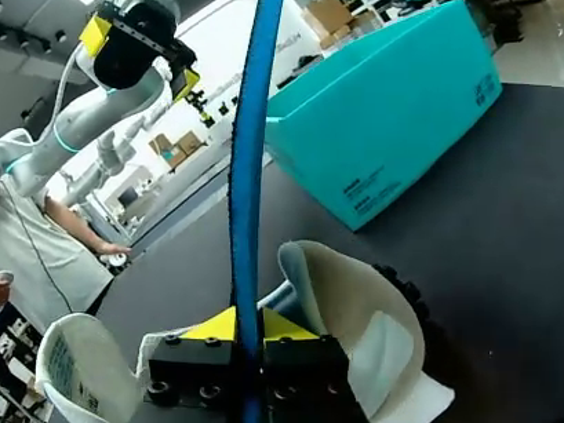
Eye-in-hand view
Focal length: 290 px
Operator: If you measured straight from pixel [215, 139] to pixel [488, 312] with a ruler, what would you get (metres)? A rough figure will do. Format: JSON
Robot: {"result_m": 2.0}
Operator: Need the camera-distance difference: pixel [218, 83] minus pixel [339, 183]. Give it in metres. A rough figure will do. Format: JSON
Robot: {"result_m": 3.9}
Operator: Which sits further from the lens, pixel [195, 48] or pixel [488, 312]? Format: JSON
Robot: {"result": "pixel [195, 48]"}
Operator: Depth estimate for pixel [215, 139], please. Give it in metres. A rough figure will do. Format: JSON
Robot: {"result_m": 2.0}
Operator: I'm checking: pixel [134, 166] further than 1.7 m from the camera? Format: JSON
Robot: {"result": true}
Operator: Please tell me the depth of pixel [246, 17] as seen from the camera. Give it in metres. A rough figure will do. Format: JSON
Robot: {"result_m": 3.9}
